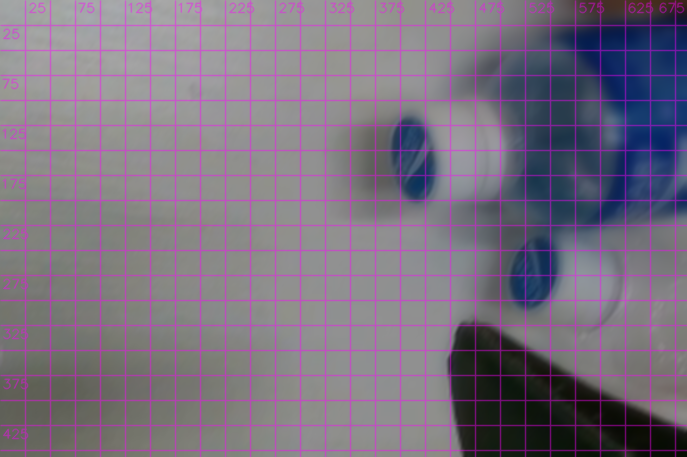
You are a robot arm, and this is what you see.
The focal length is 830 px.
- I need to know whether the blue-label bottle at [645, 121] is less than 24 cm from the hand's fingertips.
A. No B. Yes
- B
